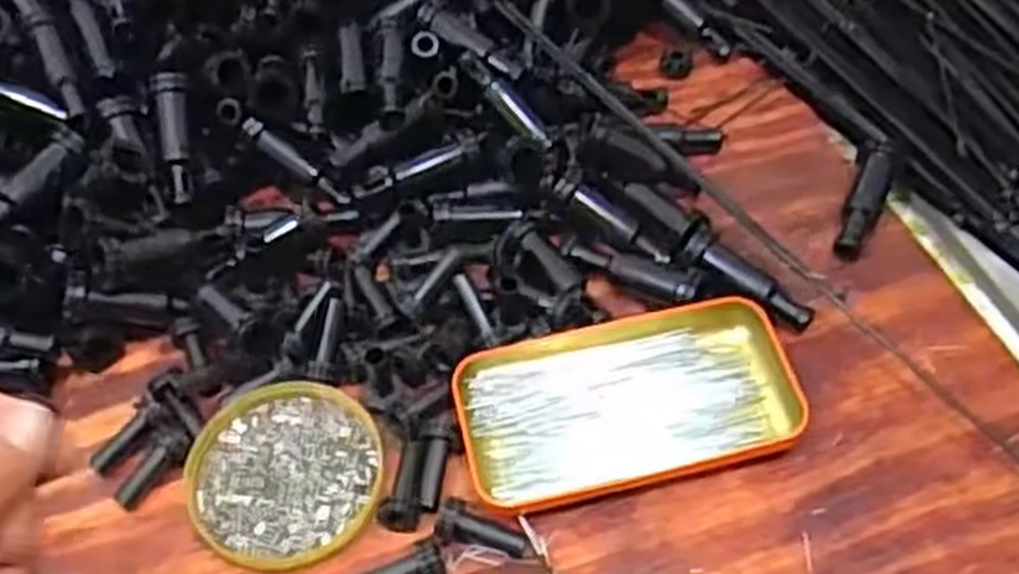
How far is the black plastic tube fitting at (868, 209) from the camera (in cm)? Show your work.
Edge pixels: (883, 143), (849, 260)
Actual size ~ 6.0 cm
Size in pixels = sqrt((883 - 849)**2 + (260 - 143)**2) = 122 px
Focal length ~ 1050 px
Depth = focal length * actual size / size in pixels = 1050 * 6.0 / 122 = 51.6 cm
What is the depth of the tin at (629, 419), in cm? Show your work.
Edge pixels: (464, 443), (790, 361)
Actual size ~ 14.6 cm
Size in pixels = sqrt((790 - 464)**2 + (443 - 361)**2) = 336 px
Depth = focal length * actual size / size in pixels = 1050 * 14.6 / 336 = 45.6 cm
